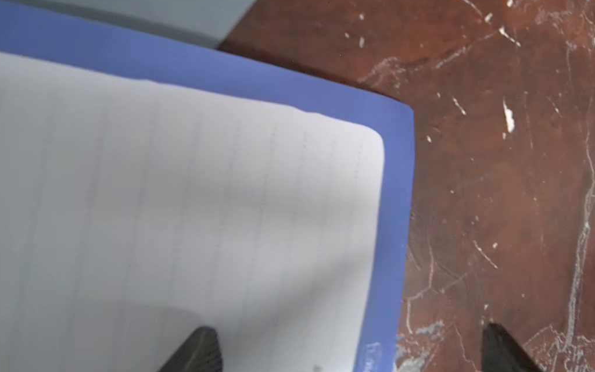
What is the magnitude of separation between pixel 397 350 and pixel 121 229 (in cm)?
9.9

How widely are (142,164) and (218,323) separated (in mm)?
43

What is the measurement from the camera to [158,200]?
0.099m

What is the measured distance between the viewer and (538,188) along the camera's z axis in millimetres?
163

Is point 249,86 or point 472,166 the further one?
point 472,166

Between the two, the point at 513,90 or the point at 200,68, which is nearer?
the point at 200,68

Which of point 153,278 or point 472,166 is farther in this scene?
point 472,166

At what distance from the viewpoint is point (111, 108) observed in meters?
0.091

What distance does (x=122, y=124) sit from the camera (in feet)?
0.304

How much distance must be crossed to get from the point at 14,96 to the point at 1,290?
3.7cm

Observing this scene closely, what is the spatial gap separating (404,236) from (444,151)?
0.034m

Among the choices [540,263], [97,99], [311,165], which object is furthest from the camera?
[540,263]

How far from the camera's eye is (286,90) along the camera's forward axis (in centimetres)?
10.5

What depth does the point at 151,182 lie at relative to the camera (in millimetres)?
98

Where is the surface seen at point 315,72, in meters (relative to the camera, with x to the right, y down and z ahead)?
(0.006, -0.032, 0.114)

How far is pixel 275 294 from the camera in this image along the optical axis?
0.114m

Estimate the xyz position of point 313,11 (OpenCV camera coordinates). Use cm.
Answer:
(0.5, -4.9, 11.1)

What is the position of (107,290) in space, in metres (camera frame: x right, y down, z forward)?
(-0.042, 0.021, 0.099)

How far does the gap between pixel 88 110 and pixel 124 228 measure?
26mm

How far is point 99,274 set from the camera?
0.098 metres

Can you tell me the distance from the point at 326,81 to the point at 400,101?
0.109ft

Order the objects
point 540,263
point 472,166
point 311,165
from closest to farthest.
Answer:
point 311,165 < point 472,166 < point 540,263

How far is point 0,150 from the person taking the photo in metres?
0.087
